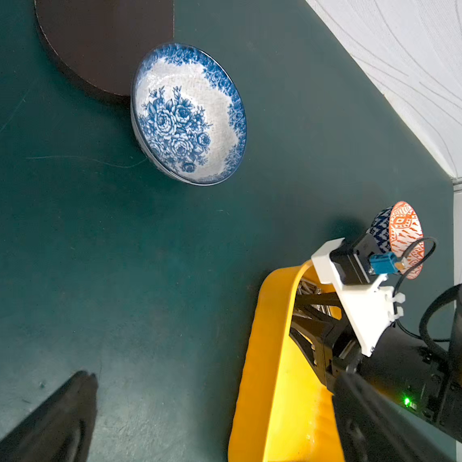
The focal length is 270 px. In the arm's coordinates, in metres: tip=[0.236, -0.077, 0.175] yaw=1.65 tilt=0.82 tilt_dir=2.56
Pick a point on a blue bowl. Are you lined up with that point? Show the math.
Blue bowl: at (189, 120)
Going straight down, the gripper lands at: (110, 326)
Offset right in the image ≈ 0.064 m
Offset up in the image ≈ 0.187 m
Image right, in the arm's axes = (cos(yaw), sin(yaw)) = (cos(1.65), sin(1.65)) = (-0.079, 0.997)
Image up, in the arm's axes = (-sin(yaw), cos(yaw)) = (-0.997, -0.079)
Move = offset right · image right + offset up · image up = 0.064 · (-0.079, 0.997) + 0.187 · (-0.997, -0.079) = (-0.191, 0.049) m
Target = tip + move = (0.236, -0.077) + (-0.191, 0.049) = (0.045, -0.028) m
Length of the move = √((-0.191)² + 0.049²) = 0.197 m
Lined up (within 0.02 m)? 0.197 ≥ 0.02, so no
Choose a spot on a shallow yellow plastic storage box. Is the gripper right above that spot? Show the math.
Shallow yellow plastic storage box: at (283, 446)
Going straight down, the gripper lands at: (110, 326)
Offset right in the image ≈ 0.198 m
Offset up in the image ≈ -0.143 m
Image right, in the arm's axes = (cos(yaw), sin(yaw)) = (cos(1.65), sin(1.65)) = (-0.079, 0.997)
Image up, in the arm's axes = (-sin(yaw), cos(yaw)) = (-0.997, -0.079)
Move = offset right · image right + offset up · image up = 0.198 · (-0.079, 0.997) + (-0.143) · (-0.997, -0.079) = (0.127, 0.209) m
Target = tip + move = (0.236, -0.077) + (0.127, 0.209) = (0.363, 0.132) m
Length of the move = √(0.127² + 0.209²) = 0.245 m
Lined up (within 0.02 m)? 0.245 ≥ 0.02, so no
